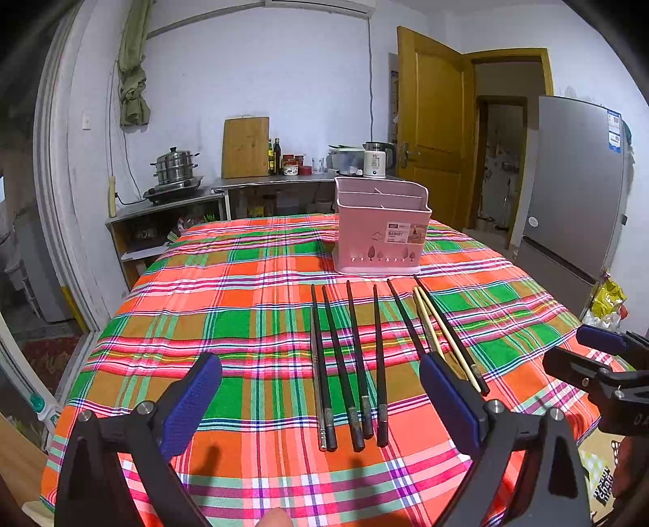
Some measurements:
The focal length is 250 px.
Query: What is the true 3D distance from the kettle located at (379, 160) to the cutting board located at (246, 148)?
Result: 0.90 metres
Query: What depth would a depth sensor at the camera report for the plaid-covered table located at (227, 292)?
Result: 0.34 metres
Query: The cutting board located at (246, 148) and the spot at (460, 249): which one is nearer to the camera?
Result: the spot at (460, 249)
Query: Between the kettle located at (379, 160) and the steamer pot located at (177, 170), which is at greater depth?
Result: the kettle
Query: At what distance from the camera does the upright pink utensil basket located at (381, 231) appear?
Result: 0.36 metres
